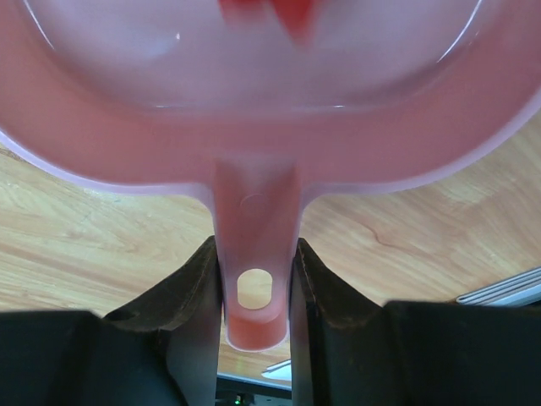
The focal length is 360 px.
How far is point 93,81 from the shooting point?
10.6 cm

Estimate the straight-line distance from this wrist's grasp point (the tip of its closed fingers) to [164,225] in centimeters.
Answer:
4.2

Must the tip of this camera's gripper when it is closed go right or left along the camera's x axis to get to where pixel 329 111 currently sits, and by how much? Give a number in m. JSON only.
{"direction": "right", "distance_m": 0.031}

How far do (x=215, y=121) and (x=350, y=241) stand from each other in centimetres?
10.1

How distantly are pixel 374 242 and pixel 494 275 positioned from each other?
0.292 ft

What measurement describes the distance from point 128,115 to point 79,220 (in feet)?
0.247

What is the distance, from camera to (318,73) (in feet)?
0.357

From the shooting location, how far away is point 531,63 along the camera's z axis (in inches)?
3.42

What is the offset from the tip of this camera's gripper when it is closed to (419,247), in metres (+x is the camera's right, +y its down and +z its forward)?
(0.090, 0.006, 0.042)

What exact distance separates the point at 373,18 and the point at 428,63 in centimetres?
2.2

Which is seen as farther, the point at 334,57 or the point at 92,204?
the point at 92,204

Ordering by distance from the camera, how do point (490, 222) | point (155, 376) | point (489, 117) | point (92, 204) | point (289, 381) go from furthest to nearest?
point (289, 381)
point (490, 222)
point (92, 204)
point (489, 117)
point (155, 376)

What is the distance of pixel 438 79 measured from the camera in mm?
109

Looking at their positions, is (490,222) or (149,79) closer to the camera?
(149,79)

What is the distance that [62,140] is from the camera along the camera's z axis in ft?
0.307

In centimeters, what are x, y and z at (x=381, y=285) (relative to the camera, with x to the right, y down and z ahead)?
(6.7, 5.0, 22.3)

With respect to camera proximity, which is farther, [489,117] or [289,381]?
[289,381]

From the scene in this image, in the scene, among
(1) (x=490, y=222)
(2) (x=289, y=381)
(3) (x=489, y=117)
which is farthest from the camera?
(2) (x=289, y=381)

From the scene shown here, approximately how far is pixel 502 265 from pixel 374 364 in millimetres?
204

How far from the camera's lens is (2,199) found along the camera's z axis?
148mm

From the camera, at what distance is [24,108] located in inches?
3.46

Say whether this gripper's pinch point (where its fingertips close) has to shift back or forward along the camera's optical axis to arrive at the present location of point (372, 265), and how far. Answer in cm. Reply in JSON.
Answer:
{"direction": "forward", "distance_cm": 5.5}

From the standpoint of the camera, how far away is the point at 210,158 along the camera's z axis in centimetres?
10.6

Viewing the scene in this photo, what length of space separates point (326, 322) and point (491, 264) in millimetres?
185

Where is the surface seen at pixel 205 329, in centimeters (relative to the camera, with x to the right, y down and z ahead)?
(-1.6, 3.0, 8.6)

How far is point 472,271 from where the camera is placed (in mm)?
214

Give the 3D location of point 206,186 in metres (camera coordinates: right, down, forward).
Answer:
(-0.018, -0.005, 0.101)
